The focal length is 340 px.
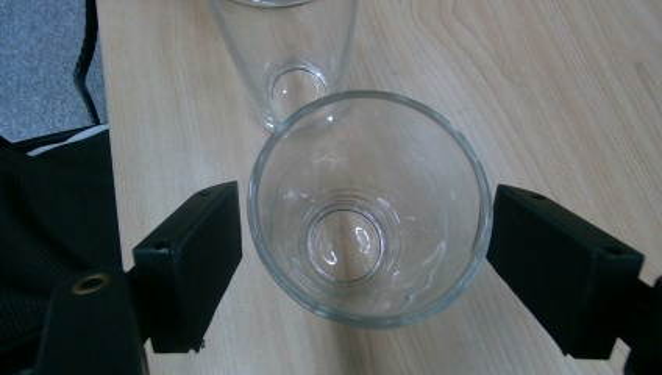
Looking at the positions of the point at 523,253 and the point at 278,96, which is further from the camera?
the point at 278,96

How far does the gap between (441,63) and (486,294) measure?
15.0cm

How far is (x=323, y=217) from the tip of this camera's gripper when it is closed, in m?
0.084

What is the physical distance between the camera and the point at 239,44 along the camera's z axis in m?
0.137

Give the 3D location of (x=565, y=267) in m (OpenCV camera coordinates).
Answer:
(0.050, 0.017, 0.072)

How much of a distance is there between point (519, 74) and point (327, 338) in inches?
8.20

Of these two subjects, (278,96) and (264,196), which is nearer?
(264,196)

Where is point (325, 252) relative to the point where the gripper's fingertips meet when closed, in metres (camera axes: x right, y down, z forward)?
(-0.012, 0.030, 0.078)

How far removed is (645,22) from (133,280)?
1.131 feet

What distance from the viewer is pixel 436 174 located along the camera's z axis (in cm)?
10.9

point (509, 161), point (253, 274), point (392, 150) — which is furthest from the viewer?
point (509, 161)

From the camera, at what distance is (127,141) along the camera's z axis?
0.685 ft

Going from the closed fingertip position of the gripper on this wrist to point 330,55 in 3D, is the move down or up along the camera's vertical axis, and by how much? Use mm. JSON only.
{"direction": "up", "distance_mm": 66}

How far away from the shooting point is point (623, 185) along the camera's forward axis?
20.6 centimetres

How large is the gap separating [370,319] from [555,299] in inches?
1.63

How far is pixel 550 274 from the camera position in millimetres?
76

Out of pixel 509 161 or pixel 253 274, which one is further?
pixel 509 161

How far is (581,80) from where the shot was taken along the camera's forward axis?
0.746 ft

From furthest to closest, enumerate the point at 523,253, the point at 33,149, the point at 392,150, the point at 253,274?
the point at 33,149, the point at 253,274, the point at 392,150, the point at 523,253

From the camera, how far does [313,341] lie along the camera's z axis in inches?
7.00

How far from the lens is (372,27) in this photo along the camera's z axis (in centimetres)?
23.7

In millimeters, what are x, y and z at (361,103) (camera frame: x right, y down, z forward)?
(9, -24, 99)

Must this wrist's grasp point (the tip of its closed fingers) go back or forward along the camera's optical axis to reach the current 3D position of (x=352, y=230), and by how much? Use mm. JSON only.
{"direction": "forward", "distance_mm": 82}

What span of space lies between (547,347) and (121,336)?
20.5cm

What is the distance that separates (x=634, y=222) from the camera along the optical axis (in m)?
0.199

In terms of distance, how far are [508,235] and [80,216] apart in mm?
259

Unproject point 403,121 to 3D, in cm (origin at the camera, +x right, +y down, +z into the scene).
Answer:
(2.2, -1.9, 10.0)
